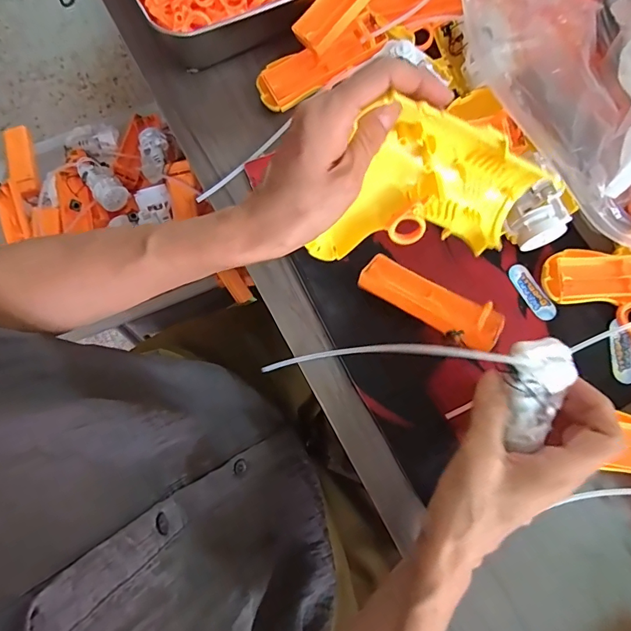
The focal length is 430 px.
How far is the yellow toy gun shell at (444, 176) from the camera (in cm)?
28.6
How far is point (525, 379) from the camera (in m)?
0.287
